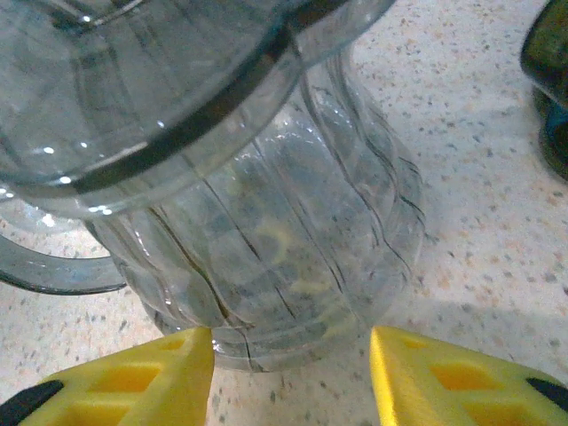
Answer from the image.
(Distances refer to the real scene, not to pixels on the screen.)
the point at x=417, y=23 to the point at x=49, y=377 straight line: 21.6 centimetres
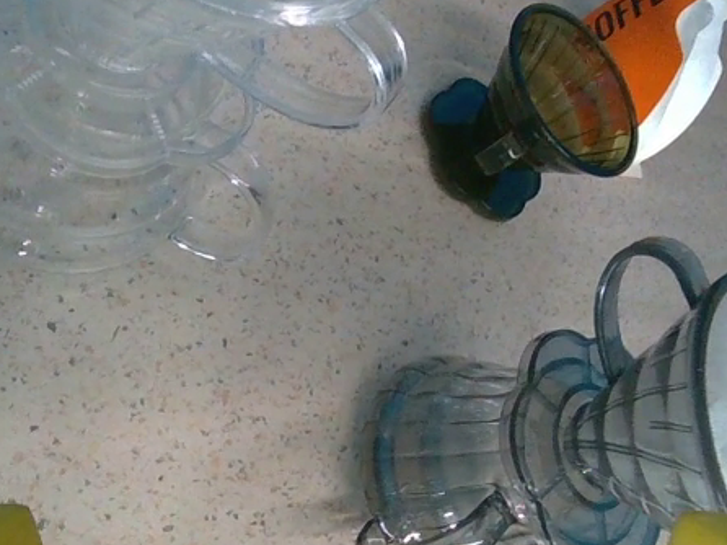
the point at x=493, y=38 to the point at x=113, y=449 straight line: 39.0 centimetres
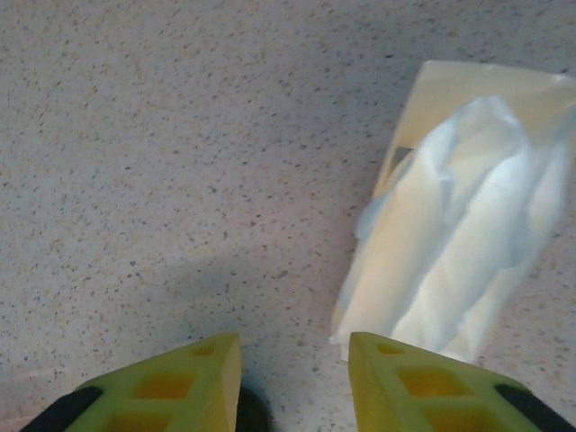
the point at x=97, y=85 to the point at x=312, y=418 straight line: 28.5 centimetres
